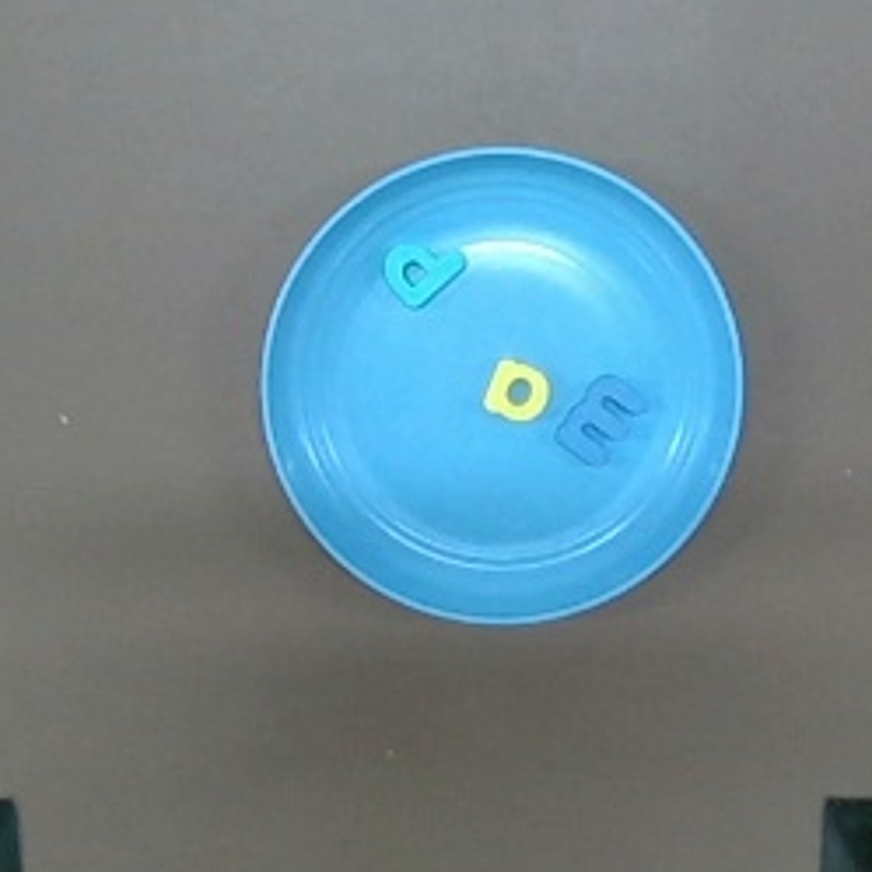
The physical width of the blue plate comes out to 198 mm.
